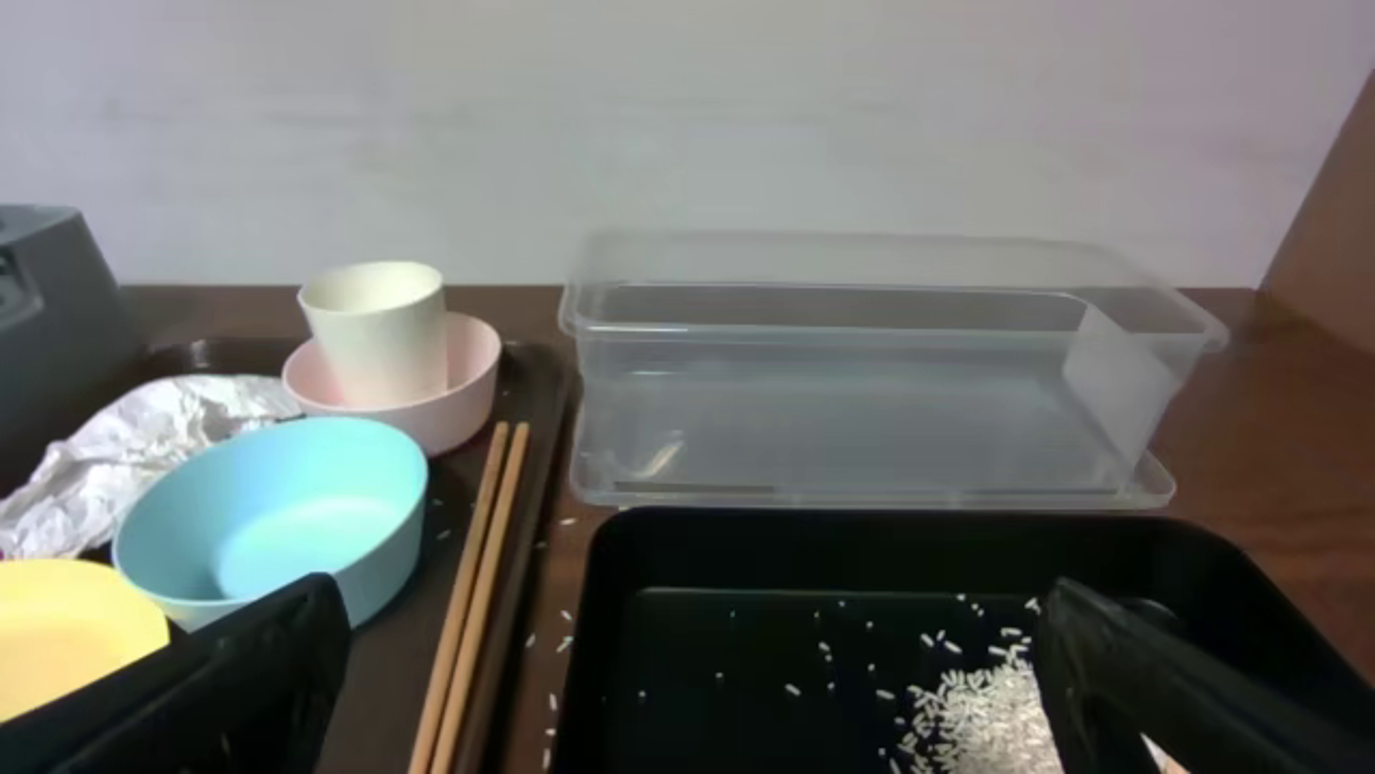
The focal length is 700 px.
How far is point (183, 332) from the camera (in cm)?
52.7
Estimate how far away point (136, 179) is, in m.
0.569
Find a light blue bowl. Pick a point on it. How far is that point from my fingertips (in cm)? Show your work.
Where the fingertips would meet: at (679, 639), depth ~ 9.5 cm
Light blue bowl: at (293, 504), depth ~ 34.3 cm
Forward = object depth - fingertip depth = 34.3 - 9.5 = 24.8 cm
Right of the fingertips ~ -19.2 cm
Down from the fingertips ~ 2.5 cm
Straight-line distance = sqrt(forward**2 + right**2 + down**2) = sqrt(24.8**2 + (-19.2)**2 + 2.5**2) = 31.5 cm
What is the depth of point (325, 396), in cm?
39.0
